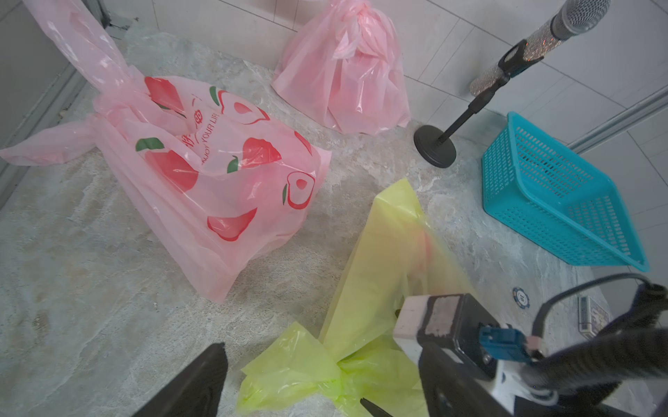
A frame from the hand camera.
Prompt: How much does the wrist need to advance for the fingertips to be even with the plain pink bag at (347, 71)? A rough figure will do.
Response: About 36 cm.

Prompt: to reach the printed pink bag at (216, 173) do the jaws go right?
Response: No.

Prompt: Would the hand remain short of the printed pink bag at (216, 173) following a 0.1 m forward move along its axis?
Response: Yes.

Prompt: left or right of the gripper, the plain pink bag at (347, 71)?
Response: Right.

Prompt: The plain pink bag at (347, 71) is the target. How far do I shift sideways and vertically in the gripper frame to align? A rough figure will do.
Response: Right: 3 cm, up: 11 cm.

